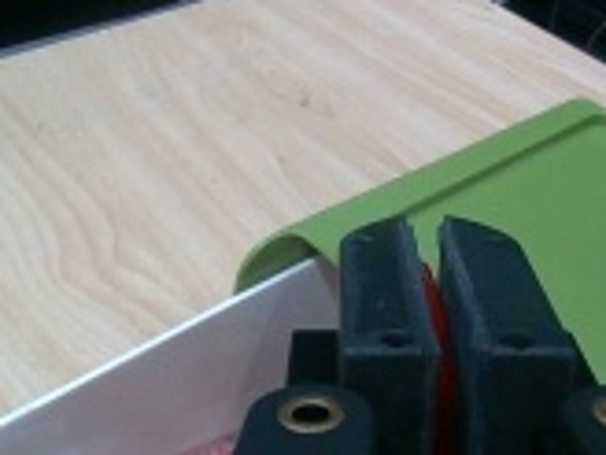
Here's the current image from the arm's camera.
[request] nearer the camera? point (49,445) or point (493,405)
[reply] point (493,405)
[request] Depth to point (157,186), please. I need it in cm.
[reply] 42.6
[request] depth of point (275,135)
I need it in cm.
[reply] 46.7
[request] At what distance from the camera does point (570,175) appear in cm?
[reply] 24.0
